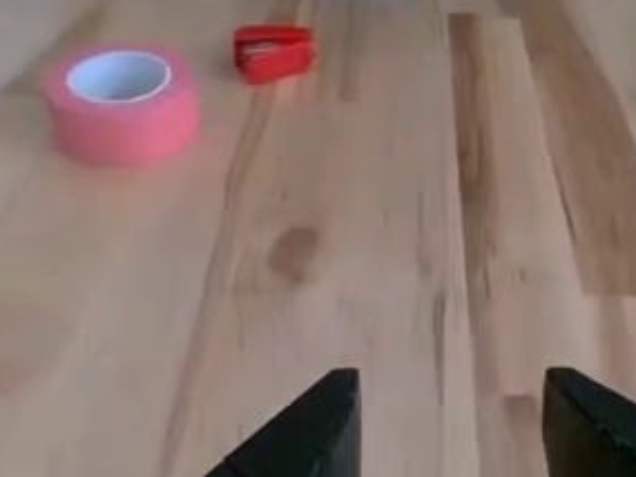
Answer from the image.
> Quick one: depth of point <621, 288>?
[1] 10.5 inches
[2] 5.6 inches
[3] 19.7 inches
1
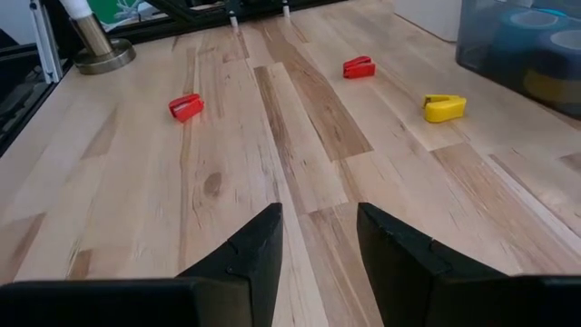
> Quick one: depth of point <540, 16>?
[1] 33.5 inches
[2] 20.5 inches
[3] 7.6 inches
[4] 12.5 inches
4
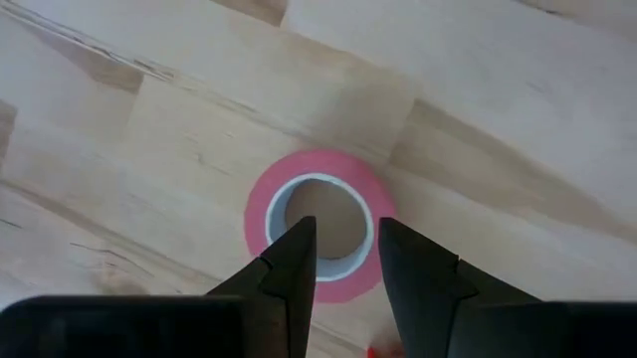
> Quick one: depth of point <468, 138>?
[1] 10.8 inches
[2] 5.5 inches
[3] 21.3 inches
2
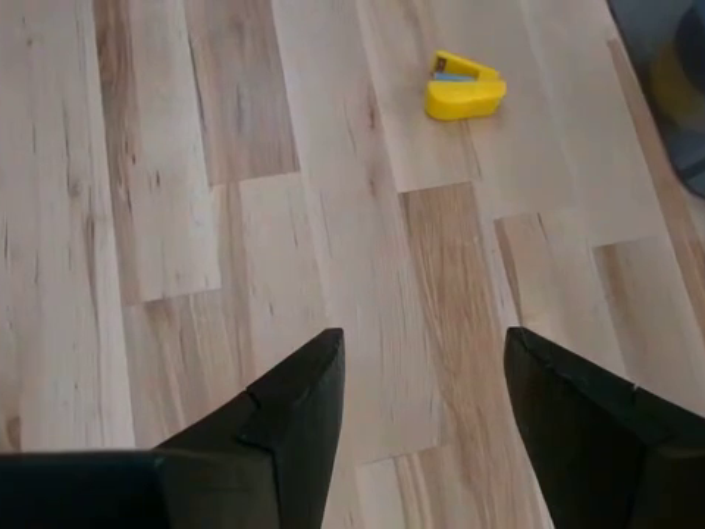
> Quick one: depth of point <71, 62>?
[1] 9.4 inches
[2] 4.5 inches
1
